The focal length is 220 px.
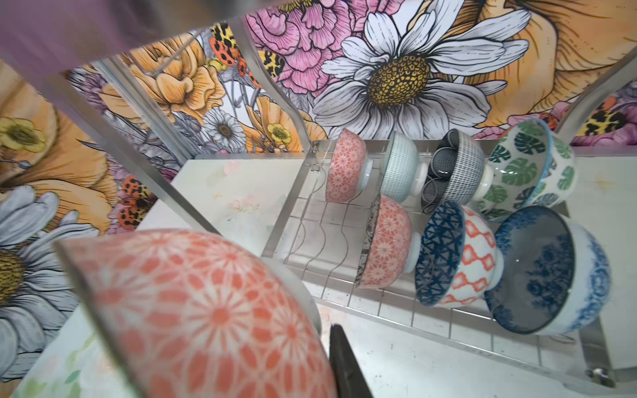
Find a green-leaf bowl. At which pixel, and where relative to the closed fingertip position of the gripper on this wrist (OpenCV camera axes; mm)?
(523, 168), offset (294, -105, 213)

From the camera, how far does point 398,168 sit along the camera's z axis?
0.295 metres

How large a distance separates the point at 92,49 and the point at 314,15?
14.28 inches

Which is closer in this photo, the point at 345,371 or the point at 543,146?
the point at 345,371

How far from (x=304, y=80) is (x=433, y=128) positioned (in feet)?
0.886

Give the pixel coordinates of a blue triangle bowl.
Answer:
(451,254)

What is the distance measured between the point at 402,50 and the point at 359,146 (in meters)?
0.167

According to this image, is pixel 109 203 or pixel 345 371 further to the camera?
pixel 109 203

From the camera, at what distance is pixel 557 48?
0.302m

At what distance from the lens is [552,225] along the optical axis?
0.723ft

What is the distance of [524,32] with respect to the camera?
11.71 inches

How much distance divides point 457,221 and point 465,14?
264 mm

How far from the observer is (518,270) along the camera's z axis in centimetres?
26.0

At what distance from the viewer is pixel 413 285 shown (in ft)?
1.049

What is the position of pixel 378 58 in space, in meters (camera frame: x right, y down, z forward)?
(0.110, -0.237, 0.371)

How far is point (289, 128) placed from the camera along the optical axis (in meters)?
0.544

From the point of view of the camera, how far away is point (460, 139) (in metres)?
0.270

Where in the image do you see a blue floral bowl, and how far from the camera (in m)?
(547,272), 0.238 m

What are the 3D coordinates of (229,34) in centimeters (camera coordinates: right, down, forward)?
(-15.3, -30.6, 41.3)

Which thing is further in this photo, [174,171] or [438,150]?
[174,171]
